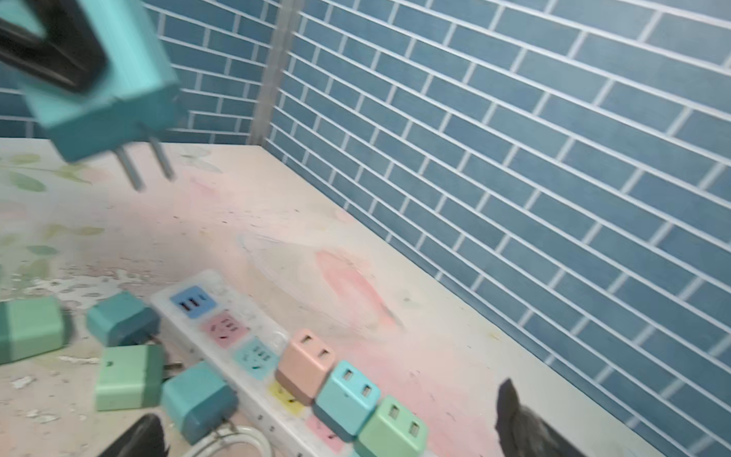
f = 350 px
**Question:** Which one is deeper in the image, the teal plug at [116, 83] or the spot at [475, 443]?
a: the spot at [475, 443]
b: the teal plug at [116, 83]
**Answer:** a

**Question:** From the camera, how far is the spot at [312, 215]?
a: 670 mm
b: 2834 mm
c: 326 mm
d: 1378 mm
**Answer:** a

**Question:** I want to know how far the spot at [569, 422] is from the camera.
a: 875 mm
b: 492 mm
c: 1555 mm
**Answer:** b

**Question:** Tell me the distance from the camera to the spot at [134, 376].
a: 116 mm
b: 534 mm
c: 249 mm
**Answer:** c

